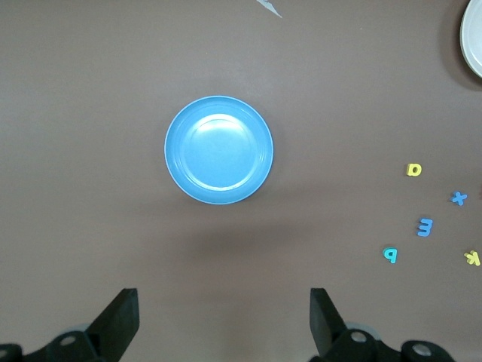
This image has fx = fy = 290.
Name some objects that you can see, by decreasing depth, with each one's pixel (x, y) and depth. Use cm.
1. blue letter: [425, 230], 58.9 cm
2. yellow letter: [414, 170], 57.0 cm
3. blue plate: [218, 149], 54.9 cm

